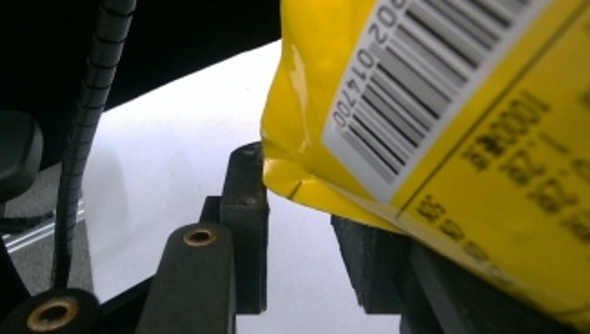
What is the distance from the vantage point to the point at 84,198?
29.9 centimetres

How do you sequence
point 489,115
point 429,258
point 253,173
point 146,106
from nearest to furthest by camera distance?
point 489,115
point 429,258
point 253,173
point 146,106

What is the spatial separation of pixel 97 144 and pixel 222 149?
121 millimetres

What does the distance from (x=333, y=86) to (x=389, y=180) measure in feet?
0.06

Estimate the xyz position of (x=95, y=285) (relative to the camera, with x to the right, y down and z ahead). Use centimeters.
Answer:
(-13.0, 7.7, 25.0)

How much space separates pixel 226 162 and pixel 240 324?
0.12 metres

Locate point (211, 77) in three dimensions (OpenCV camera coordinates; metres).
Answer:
(-0.081, -0.087, 0.375)

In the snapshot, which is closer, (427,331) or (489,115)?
(489,115)

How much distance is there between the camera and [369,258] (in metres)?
0.08

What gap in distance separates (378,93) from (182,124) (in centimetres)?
30.1

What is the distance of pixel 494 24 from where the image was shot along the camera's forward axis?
43 millimetres

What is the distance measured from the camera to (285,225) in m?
0.26

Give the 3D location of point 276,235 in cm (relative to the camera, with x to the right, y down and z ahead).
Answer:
(-1.2, 4.3, 25.2)

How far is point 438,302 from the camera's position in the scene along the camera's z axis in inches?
2.52

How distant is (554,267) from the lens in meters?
0.06

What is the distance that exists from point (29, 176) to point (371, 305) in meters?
0.24

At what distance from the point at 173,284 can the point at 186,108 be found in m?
0.31

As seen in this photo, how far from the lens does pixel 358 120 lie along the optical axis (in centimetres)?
6.2

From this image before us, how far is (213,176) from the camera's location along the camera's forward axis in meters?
0.29

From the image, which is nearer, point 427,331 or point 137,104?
point 427,331

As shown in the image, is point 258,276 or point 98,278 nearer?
point 258,276

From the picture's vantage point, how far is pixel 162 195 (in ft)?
0.94

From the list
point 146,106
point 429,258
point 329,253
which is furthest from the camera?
point 146,106
